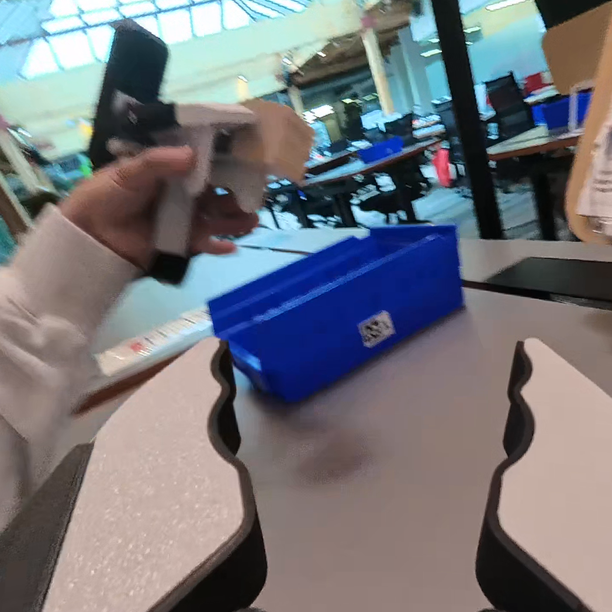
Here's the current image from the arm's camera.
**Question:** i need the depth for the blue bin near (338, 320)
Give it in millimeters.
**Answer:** About 510 millimeters

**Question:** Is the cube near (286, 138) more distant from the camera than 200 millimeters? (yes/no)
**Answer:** Yes

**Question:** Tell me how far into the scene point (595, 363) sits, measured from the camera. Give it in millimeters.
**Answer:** About 368 millimeters

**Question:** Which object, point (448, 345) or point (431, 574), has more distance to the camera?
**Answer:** Point (448, 345)

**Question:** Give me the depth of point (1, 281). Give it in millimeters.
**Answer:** About 388 millimeters

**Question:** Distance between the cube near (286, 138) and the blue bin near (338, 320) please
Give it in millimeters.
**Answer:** About 217 millimeters

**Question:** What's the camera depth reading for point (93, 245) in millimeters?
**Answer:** About 391 millimeters

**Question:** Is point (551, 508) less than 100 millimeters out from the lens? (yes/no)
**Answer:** Yes

